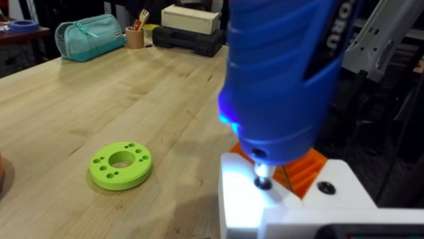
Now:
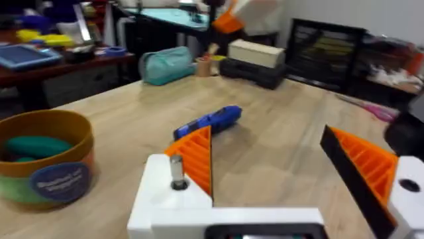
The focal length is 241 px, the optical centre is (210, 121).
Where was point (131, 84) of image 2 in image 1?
[46, 63]
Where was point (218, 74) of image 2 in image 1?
[152, 44]
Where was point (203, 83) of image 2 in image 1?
[136, 56]
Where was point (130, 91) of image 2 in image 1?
[45, 72]
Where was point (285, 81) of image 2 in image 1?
[223, 48]
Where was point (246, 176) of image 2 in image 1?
[193, 149]
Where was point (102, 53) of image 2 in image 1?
[6, 29]
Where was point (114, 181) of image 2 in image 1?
[35, 180]
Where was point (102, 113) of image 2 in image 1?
[10, 101]
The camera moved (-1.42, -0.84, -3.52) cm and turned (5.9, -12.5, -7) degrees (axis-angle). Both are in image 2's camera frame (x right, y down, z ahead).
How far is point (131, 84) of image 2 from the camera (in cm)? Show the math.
In image 1: (46, 63)
Lens distortion: small
With the camera's turn undone = (46, 63) rotated by (-5.9, 12.5, 7) degrees = (122, 79)
Parallax in x = 122 - 131 = -9 px, too small to triangulate
Depth: about 75.9 cm
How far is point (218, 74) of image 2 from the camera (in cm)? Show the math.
In image 1: (152, 44)
Lens distortion: small
With the camera's turn undone = (152, 44) rotated by (-5.9, 12.5, 7) degrees = (214, 69)
Parallax in y = 69 - 74 = -5 px, too small to triangulate
Depth: about 93.9 cm
